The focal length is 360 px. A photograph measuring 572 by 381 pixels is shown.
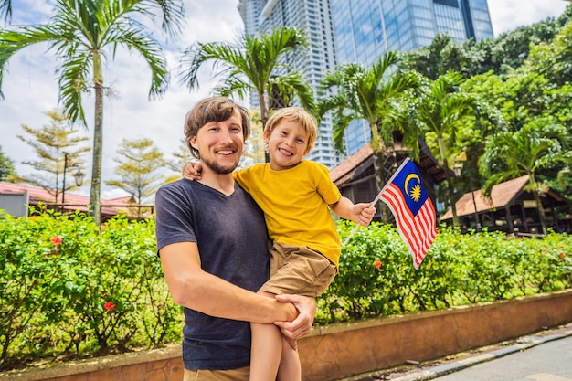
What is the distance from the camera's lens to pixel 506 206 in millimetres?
21859

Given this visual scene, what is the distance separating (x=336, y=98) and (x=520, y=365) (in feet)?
29.7

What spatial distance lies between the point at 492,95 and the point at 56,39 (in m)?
28.1

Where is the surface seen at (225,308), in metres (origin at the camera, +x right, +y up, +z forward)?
(-0.21, -0.41, 1.24)

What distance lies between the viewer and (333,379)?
454cm

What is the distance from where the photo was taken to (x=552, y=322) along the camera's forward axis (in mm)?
7141

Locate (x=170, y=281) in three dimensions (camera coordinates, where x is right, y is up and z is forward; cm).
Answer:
(-40, -32, 124)

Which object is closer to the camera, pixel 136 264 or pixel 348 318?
pixel 136 264

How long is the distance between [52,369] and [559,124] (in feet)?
89.2

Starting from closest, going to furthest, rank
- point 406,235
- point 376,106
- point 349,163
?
point 406,235, point 376,106, point 349,163

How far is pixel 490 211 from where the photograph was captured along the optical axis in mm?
24047

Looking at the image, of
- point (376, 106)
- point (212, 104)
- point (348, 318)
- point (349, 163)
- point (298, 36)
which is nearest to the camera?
point (212, 104)

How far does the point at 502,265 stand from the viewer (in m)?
6.54

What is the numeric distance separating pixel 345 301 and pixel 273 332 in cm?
389

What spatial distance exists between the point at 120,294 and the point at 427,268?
4.38 metres

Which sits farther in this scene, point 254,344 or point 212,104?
point 212,104

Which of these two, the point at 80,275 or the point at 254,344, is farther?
the point at 80,275

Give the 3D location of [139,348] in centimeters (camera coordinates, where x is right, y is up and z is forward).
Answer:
(-164, -177, 400)

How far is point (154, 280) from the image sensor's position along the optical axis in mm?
4098

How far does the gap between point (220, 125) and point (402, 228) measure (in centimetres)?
185

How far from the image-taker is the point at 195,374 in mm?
1407

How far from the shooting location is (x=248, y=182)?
1896mm

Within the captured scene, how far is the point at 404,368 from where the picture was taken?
4953 mm
